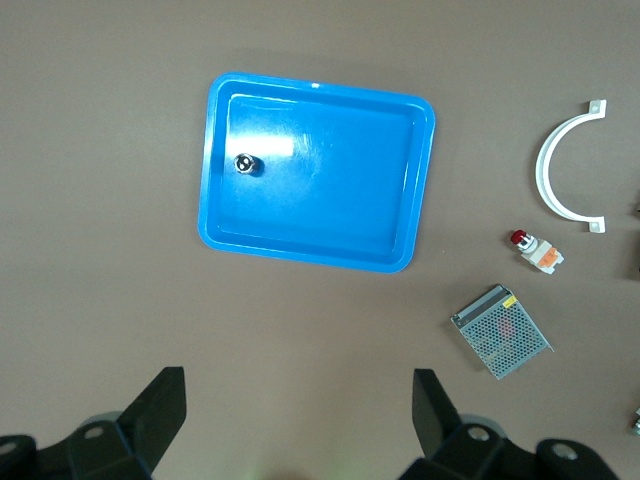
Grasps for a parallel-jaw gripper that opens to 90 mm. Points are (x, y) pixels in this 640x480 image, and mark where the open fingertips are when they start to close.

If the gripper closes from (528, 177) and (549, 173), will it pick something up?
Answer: Yes

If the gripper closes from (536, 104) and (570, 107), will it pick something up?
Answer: No

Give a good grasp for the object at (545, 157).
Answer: [[527, 174], [549, 172]]

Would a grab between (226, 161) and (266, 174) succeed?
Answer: Yes

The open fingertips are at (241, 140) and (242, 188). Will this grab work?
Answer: Yes

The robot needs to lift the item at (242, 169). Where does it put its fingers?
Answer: [[245, 180], [250, 148]]

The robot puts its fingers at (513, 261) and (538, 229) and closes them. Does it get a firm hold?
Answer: Yes

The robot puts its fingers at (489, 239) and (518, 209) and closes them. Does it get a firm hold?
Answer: No

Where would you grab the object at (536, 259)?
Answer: [[519, 263], [544, 234]]

